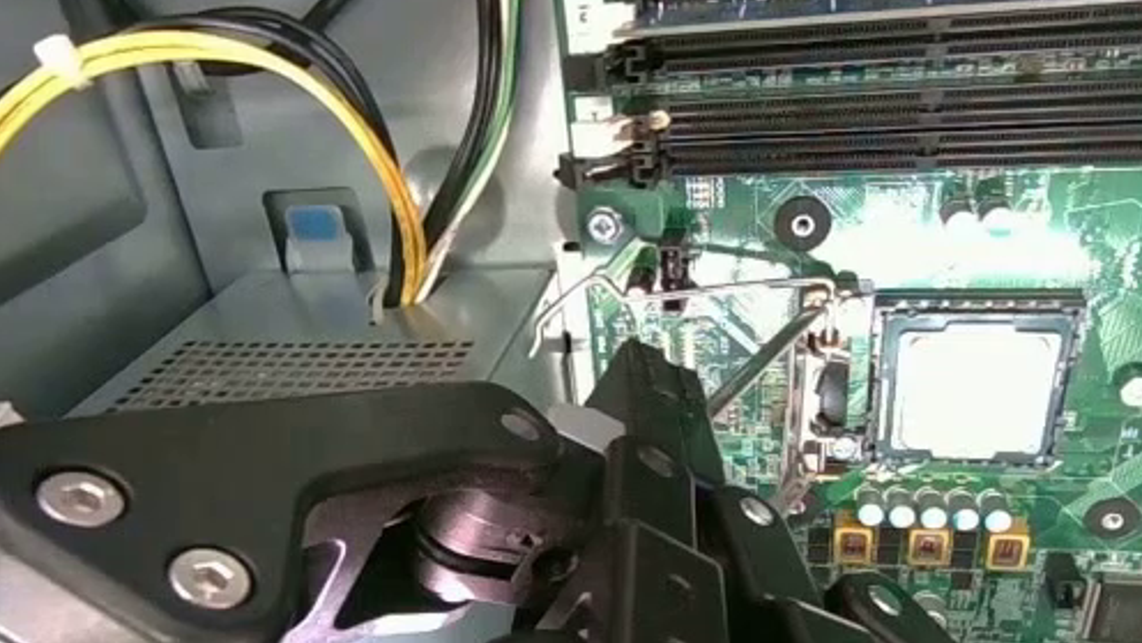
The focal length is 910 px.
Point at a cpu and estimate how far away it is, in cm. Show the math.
Location: (977, 383)
Edges: (876, 384), (1064, 384)
Apparent size = 1064 - 876 = 188 px
Physical size: about 4.0 cm
Depth = focal length * physical size / apparent size = 910 * 4.0 / 188 = 19.4 cm
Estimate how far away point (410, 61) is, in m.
0.204
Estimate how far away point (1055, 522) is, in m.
0.224
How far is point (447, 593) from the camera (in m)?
0.117
